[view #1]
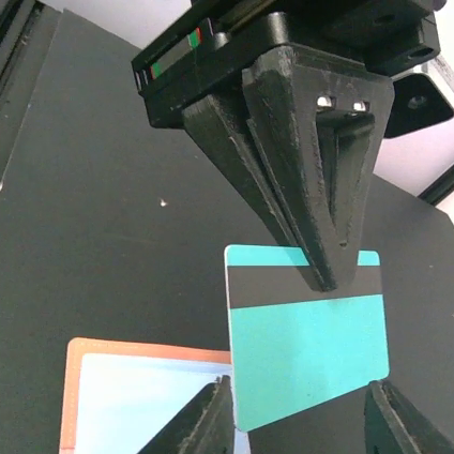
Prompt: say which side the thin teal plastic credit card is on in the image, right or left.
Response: right

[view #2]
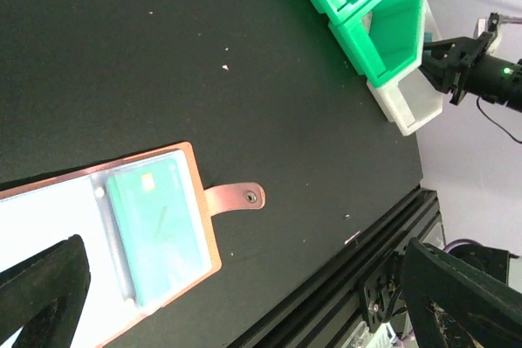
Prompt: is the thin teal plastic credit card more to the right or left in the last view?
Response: left

